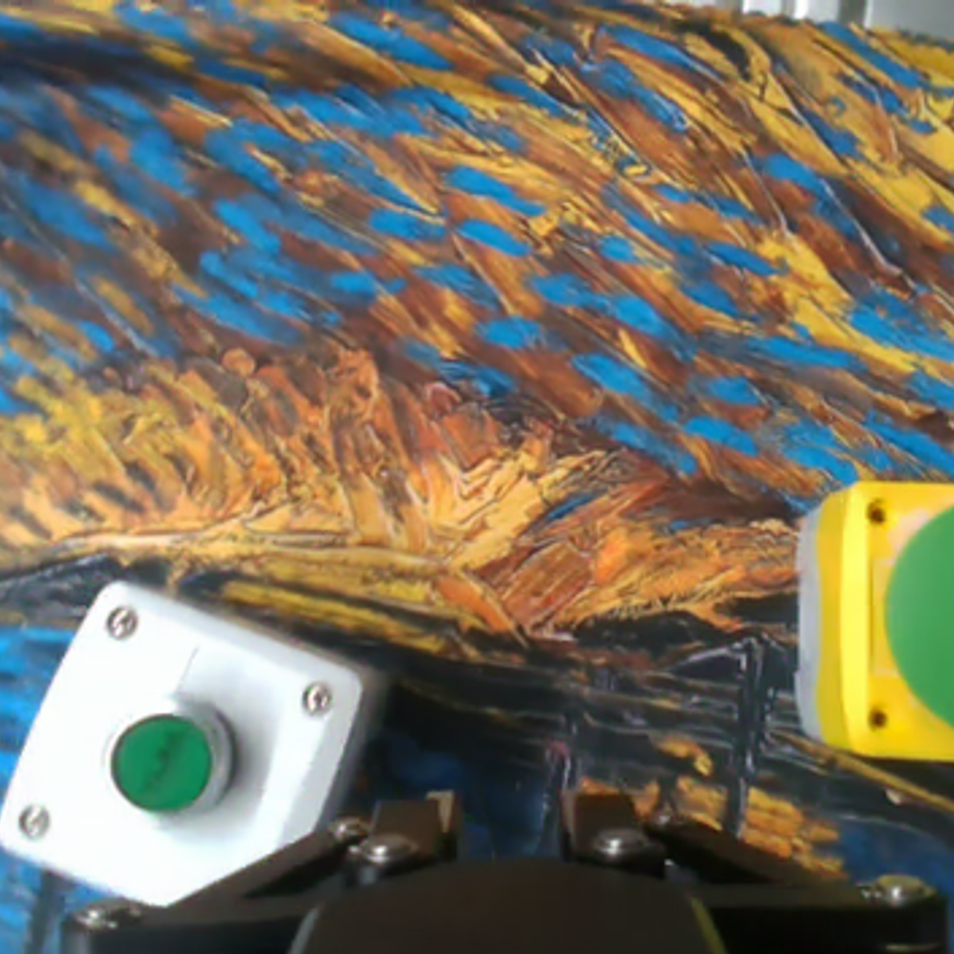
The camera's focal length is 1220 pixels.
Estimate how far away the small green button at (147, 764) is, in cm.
28.1
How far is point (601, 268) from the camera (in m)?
0.39
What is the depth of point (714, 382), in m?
0.39
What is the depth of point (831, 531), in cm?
32.8
